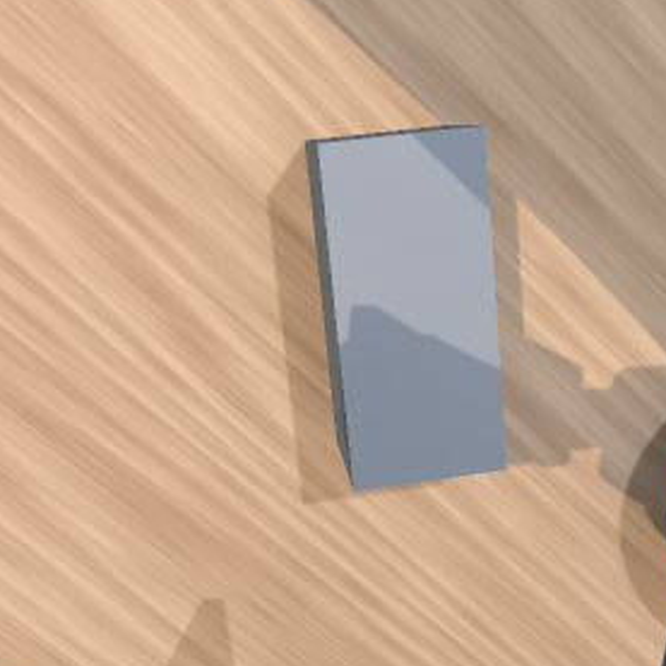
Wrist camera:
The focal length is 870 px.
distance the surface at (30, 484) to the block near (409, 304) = 0.136m.
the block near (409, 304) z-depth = 0.239m.
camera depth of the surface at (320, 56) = 0.258m.
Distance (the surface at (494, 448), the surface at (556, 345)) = 0.055m.
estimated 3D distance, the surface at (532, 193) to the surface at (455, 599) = 0.142m.
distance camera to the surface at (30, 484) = 0.279m.
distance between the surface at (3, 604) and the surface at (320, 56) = 0.202m.
